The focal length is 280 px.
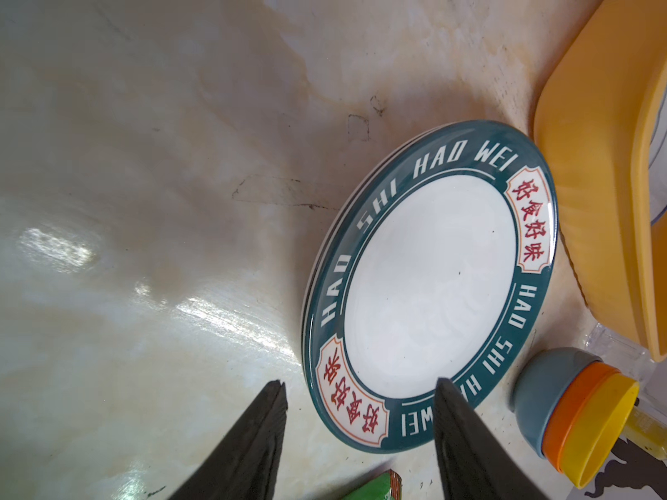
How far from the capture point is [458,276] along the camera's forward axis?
0.187 meters

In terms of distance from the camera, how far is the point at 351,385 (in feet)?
0.537

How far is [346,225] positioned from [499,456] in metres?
0.084

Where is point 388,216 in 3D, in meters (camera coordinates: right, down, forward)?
(0.029, -0.016, 0.143)

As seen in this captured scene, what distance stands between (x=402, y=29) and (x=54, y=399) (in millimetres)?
217

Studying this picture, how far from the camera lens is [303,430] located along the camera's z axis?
18.7 cm

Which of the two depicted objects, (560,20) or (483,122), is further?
(560,20)

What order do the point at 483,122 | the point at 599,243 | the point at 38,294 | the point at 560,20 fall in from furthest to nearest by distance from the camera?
the point at 599,243
the point at 560,20
the point at 483,122
the point at 38,294

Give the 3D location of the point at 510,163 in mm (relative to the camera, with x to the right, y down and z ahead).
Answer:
(109, -49, 161)

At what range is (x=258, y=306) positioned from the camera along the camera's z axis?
0.485ft

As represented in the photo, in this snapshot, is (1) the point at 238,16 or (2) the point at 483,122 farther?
(2) the point at 483,122

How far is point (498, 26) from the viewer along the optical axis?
6.10 inches

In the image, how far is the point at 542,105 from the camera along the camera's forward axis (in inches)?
6.90

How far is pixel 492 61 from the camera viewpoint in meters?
0.161

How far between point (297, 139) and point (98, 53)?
0.071 meters

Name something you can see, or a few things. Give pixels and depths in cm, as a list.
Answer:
- teal-rimmed plate (428, 281): 17.7 cm

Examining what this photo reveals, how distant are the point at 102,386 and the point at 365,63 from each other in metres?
0.180

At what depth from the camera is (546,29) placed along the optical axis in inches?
6.73
